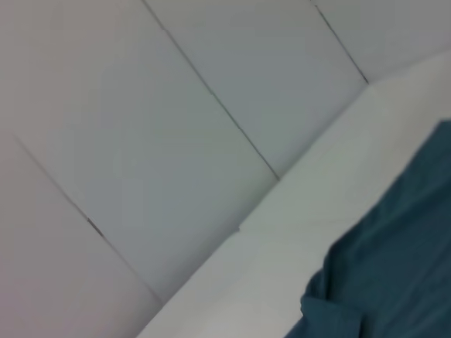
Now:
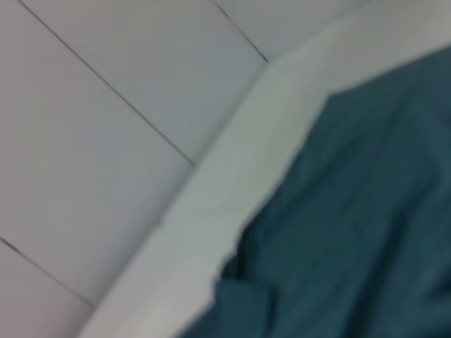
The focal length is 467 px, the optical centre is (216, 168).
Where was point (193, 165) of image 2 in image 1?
[278, 179]
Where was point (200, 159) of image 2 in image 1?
[285, 173]
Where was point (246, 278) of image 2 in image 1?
[333, 300]
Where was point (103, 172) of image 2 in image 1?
[189, 172]
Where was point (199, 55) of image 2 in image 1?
[298, 68]
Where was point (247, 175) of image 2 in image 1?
[337, 195]
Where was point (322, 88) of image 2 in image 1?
[431, 115]
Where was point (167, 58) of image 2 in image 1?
[266, 68]
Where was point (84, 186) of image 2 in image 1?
[170, 182]
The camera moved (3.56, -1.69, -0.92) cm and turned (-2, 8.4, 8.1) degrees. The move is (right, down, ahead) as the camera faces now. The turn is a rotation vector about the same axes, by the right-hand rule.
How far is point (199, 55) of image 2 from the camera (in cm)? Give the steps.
Match in image 1: (298, 68)
Lens distortion: small
With the camera's turn undone = (298, 68) rotated by (2, -8.4, -8.1) degrees = (213, 46)
Disparity in x = 213 − 199 = 14 px
Pixels from centre = 213 − 216 = -3 px
Depth = (focal length × move right − pixels from centre × move ahead) / disparity = (467 × 3.56 − (-3) × (-0.92)) / 14 = (1662.52 − 2.76) / 14 = 1659.76 / 14 = 118.6 cm
